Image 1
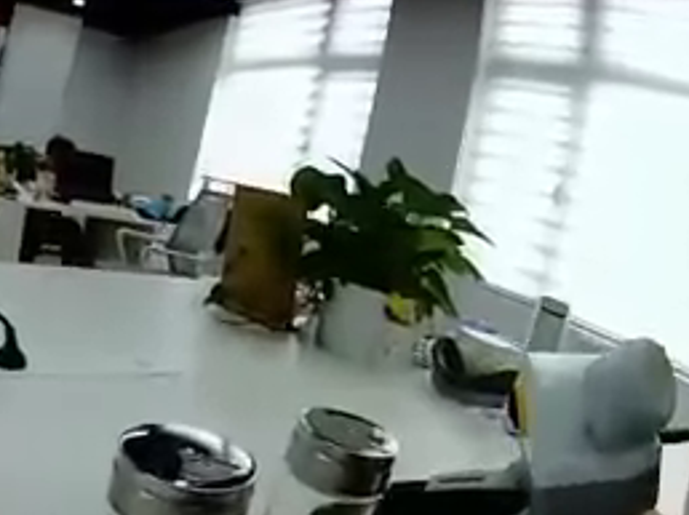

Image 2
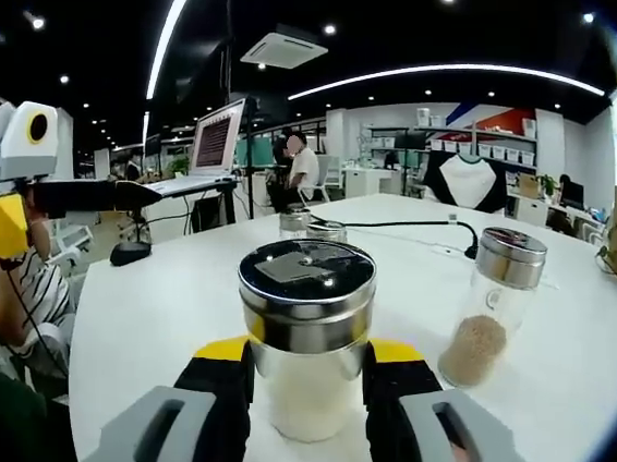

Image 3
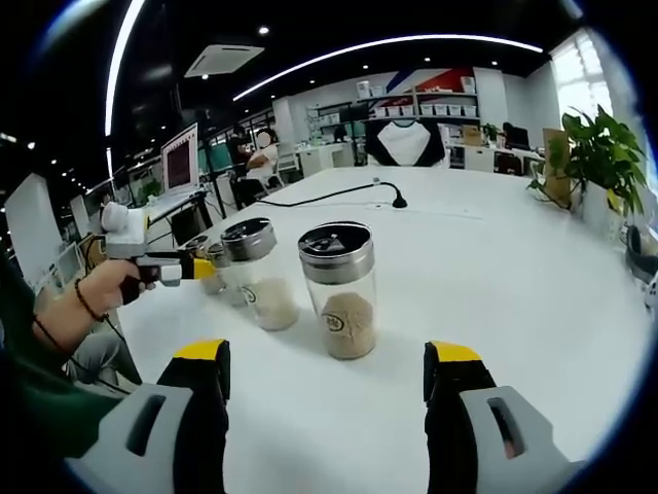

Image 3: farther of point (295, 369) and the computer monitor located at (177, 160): The computer monitor located at (177, 160).
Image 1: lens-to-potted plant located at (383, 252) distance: 0.98 metres.
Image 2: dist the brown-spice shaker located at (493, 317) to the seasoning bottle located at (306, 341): 0.13 metres.
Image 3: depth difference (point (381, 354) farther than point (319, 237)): 0.03 metres.
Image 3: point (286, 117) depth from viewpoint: 5.18 metres.
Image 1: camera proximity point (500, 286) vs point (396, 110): Point (500, 286).
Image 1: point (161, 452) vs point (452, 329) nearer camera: Point (161, 452).
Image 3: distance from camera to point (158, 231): 1.54 metres.
